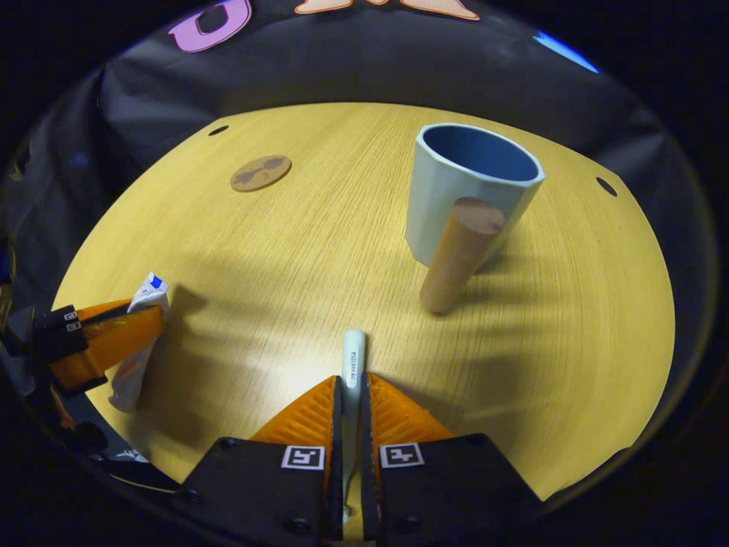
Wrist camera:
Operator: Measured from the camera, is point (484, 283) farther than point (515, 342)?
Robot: Yes
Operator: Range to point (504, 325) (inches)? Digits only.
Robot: 6.7
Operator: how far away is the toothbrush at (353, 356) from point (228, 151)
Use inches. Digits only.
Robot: 17.4
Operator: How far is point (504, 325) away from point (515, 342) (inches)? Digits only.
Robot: 0.8
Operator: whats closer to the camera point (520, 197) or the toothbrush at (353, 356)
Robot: point (520, 197)
